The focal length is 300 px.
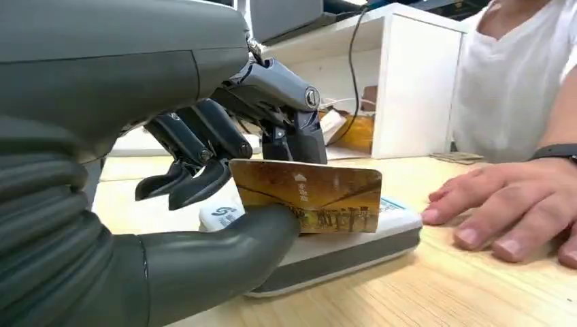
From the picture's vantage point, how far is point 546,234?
0.713 feet

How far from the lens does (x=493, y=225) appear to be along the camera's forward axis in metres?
0.23

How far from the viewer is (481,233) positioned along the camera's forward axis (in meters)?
0.23
